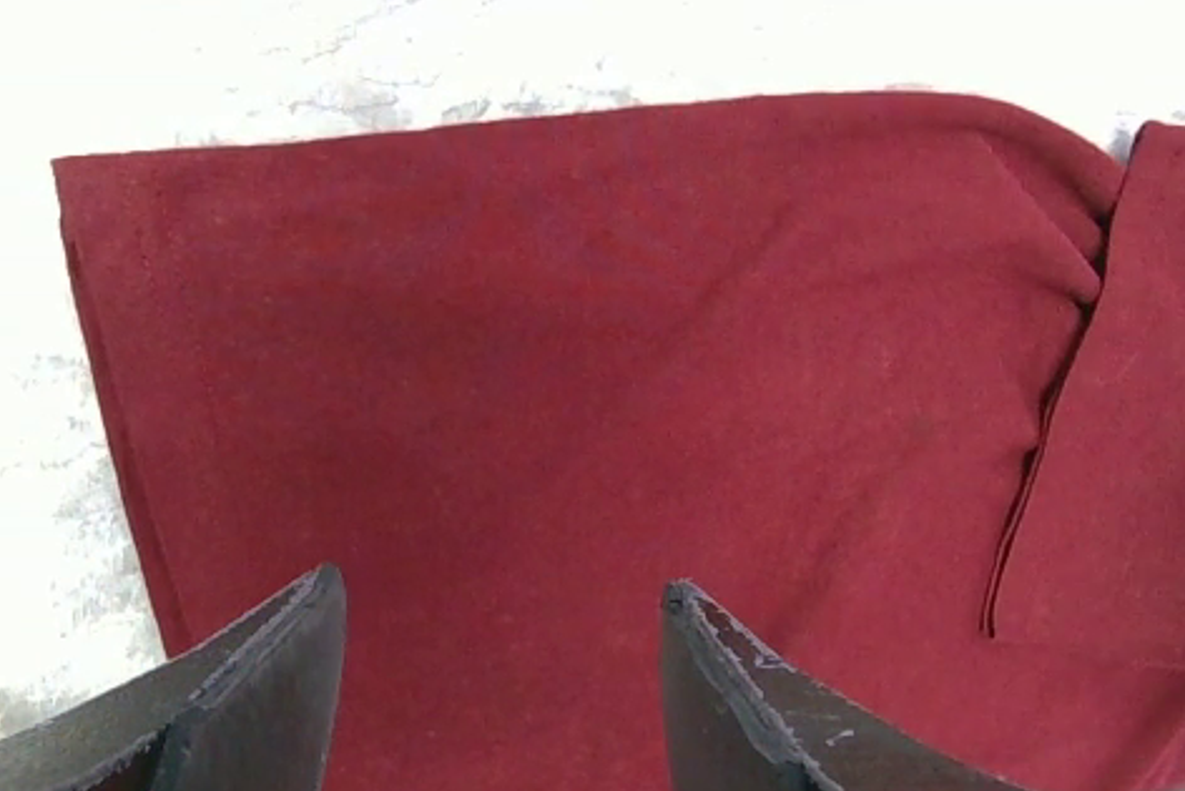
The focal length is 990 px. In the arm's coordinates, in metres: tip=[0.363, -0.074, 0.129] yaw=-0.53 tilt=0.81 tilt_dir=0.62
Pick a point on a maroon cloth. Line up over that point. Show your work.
Maroon cloth: pixel (957, 395)
Going straight down, the gripper lands at: (340, 486)
Gap right in the picture: about 0.206 m
Gap up in the picture: about 0.021 m
Picture right, in the arm's axes = (cos(yaw), sin(yaw)) = (cos(-0.53), sin(-0.53)) = (0.863, -0.506)
Picture up, in the arm's axes = (-sin(yaw), cos(yaw)) = (0.506, 0.863)
Move = gap right * picture right + gap up * picture up = 0.206 * (0.863, -0.506) + 0.021 * (0.506, 0.863) = (0.188, -0.086) m
Goal = tip + move = (0.363, -0.074) + (0.188, -0.086) = (0.551, -0.160) m
Length of the move = sqrt(0.188^2 + (-0.086)^2) = 0.207 m
Already lined up (within 0.02 m)? 0.207 >= 0.02, so no
